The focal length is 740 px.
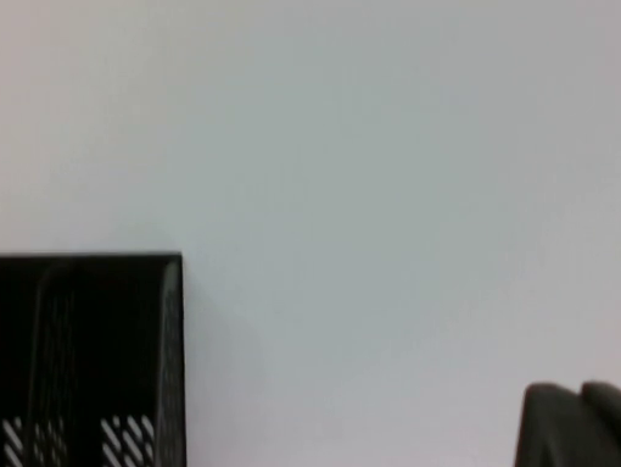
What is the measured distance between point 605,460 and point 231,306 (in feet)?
1.670

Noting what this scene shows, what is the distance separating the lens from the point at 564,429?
9.9 centimetres

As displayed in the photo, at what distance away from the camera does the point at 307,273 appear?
0.591m

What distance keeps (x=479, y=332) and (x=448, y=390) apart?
0.053 metres

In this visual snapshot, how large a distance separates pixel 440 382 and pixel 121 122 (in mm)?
328

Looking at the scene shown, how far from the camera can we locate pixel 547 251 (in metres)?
0.600

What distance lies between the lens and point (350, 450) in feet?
1.970

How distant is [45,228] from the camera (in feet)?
1.903

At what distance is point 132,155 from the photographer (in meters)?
0.581

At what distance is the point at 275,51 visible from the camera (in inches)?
22.94

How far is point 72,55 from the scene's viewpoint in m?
0.576

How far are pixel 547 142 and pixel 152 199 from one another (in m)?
0.315

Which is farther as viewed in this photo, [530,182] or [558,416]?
[530,182]

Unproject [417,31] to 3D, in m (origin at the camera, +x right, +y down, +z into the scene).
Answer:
(0.083, -0.158, 0.587)

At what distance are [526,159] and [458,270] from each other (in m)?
0.103

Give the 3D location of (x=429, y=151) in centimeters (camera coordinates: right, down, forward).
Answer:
(9.4, -6.5, 59.1)

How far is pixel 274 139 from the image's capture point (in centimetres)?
58.6

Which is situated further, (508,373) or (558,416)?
(508,373)

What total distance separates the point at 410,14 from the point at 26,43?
0.988 feet

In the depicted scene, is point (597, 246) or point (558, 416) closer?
point (558, 416)

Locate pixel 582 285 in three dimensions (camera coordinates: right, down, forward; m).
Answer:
(0.217, 0.042, 0.603)
